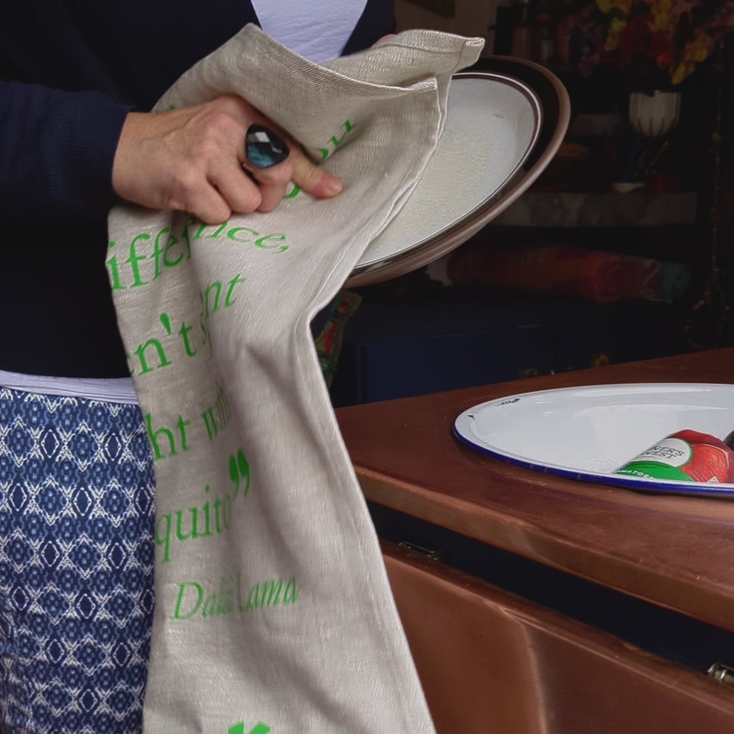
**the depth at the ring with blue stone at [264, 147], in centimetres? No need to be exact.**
98cm

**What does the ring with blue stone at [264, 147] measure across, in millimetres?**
24mm

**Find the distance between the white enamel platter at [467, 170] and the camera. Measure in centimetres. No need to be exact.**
110cm

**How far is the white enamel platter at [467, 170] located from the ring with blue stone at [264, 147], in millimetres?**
179mm

